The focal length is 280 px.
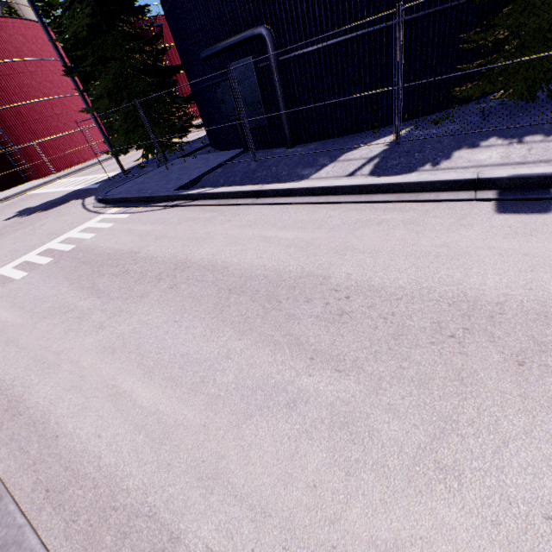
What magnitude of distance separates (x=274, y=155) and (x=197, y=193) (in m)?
3.98

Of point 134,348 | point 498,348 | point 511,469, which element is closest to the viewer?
point 511,469

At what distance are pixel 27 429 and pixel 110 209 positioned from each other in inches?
384

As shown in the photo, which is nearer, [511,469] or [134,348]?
[511,469]

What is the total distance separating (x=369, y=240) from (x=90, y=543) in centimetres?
495

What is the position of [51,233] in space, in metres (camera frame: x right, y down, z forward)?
(-8.47, -1.61, 10.41)

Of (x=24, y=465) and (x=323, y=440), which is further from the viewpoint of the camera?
(x=24, y=465)

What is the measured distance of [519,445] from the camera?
2.10 m

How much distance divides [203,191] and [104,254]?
345cm

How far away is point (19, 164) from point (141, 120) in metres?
21.2

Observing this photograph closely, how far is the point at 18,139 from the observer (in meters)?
25.9

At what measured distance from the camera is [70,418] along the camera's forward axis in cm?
332

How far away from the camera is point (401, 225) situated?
496 cm

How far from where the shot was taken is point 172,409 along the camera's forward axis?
3.09 m

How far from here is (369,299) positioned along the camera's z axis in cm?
369

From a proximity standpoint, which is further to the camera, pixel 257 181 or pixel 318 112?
pixel 318 112

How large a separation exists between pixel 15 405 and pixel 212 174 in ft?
31.2

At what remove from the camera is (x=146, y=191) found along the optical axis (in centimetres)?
1089

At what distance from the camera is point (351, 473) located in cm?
221

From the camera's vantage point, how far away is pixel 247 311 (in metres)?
4.10

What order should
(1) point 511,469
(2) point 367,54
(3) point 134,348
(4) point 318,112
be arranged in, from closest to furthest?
(1) point 511,469 < (3) point 134,348 < (2) point 367,54 < (4) point 318,112

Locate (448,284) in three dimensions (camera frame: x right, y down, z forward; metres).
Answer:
(2.24, 0.11, 3.57)

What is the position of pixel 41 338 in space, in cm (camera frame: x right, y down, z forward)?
(-413, 110, 486)
